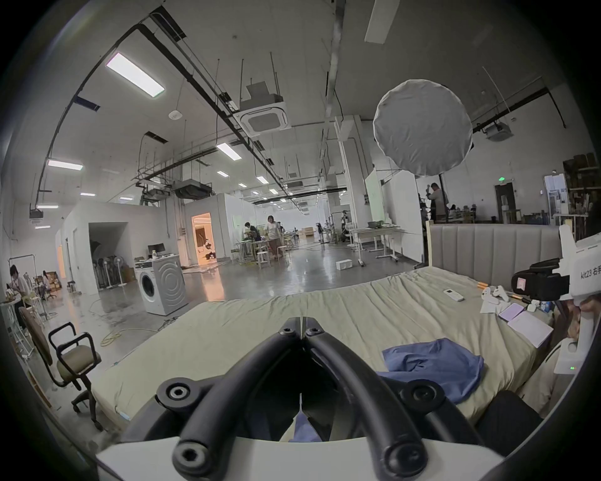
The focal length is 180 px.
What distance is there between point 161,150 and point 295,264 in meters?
7.216

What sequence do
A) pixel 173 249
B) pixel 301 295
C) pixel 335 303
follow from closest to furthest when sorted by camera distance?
pixel 335 303
pixel 301 295
pixel 173 249

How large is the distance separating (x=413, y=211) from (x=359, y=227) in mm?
3398

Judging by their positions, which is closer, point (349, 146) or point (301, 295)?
point (301, 295)

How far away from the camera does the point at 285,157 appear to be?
28.910 ft

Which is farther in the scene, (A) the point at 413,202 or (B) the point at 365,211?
(B) the point at 365,211

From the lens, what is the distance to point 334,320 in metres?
0.806

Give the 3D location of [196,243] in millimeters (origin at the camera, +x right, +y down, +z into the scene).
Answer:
(-4769, 117, 7240)

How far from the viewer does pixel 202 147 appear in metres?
5.883

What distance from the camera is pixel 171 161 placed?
6.182m

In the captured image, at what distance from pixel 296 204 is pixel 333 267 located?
4.678m

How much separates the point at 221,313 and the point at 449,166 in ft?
6.808

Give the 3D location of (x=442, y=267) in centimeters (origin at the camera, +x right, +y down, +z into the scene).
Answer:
(109.2, 20.6, 108.4)

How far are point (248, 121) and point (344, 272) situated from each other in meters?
3.604

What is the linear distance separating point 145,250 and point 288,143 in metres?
7.882

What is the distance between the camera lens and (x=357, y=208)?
6.193 m

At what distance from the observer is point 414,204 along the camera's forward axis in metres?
2.682

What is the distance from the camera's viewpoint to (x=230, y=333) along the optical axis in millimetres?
784

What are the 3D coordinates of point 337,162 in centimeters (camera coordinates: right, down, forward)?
(167.4, -364.8, 760.5)

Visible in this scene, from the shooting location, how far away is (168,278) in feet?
7.115

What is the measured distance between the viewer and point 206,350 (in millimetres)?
628

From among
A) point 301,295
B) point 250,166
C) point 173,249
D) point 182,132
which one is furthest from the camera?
point 250,166

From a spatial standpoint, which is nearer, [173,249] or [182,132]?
[182,132]
